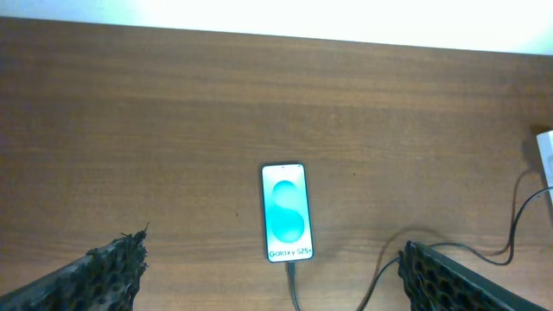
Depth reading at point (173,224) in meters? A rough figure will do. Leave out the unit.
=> 0.45
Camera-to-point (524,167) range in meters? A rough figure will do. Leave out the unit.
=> 0.55
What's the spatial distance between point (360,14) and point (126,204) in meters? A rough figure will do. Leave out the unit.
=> 0.53
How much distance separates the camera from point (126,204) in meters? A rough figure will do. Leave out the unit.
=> 0.45
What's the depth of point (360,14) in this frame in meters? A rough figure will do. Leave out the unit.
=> 0.52
